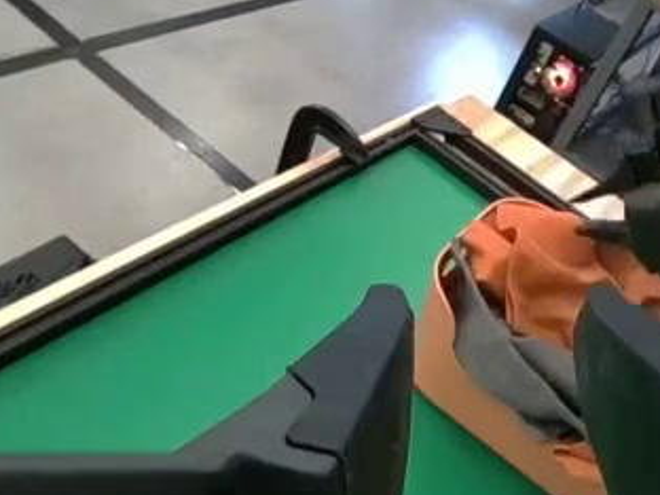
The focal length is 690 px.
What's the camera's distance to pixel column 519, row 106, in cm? 273.6 cm
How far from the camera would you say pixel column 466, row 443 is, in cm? 57.8 cm
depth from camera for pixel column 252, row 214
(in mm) 702 mm
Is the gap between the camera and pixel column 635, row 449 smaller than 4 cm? No
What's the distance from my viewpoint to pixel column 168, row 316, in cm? 59.6 cm
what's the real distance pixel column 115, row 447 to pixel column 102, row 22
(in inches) 86.2 in
